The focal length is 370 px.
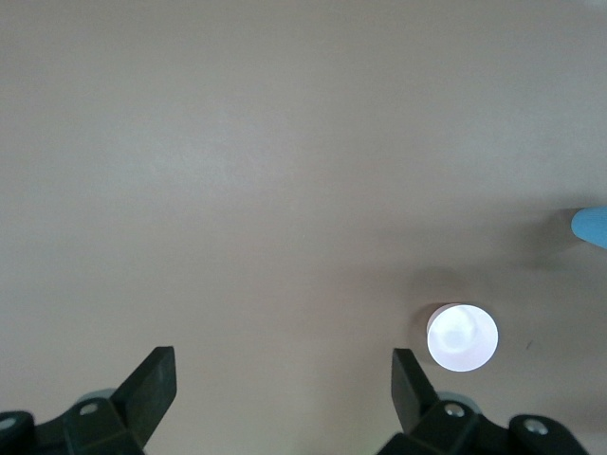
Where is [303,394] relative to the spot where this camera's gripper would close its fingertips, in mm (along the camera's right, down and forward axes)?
(6, 248, 531)

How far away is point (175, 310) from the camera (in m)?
0.683

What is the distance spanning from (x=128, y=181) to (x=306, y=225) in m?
0.329

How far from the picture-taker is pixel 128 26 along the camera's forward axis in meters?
0.619

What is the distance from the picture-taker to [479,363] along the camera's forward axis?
0.647 meters

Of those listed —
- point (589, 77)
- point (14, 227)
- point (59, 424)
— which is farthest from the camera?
point (14, 227)

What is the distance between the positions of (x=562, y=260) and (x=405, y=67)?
1.429 ft

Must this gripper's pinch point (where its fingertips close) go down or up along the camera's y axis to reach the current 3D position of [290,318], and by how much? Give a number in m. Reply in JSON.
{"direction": "down", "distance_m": 0.097}

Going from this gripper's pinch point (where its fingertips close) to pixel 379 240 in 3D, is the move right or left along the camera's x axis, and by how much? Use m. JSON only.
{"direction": "right", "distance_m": 0.140}

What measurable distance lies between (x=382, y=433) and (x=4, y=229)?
31.80 inches

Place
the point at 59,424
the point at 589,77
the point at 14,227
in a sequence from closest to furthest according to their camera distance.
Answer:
the point at 59,424
the point at 589,77
the point at 14,227

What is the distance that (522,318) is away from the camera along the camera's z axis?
2.170ft

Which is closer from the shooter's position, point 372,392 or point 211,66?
point 211,66

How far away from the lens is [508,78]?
60.8 centimetres

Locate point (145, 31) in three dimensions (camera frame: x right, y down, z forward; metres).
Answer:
(-0.274, -0.340, 0.620)

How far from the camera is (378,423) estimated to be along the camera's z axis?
2.290 feet

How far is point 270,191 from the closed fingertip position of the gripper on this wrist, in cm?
50.4

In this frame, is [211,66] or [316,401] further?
[316,401]

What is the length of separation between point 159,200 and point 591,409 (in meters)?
0.882

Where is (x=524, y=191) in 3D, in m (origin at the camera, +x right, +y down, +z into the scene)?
(0.378, -0.070, 0.631)

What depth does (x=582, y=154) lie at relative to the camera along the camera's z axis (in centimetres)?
62.0

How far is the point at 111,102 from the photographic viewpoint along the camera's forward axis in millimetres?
637

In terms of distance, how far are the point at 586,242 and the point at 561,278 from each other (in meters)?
0.075

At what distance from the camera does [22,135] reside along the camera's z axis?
651mm

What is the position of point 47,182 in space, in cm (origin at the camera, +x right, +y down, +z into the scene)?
(-46.9, -8.9, 66.0)

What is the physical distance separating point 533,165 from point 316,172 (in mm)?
373

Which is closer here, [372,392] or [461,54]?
[461,54]
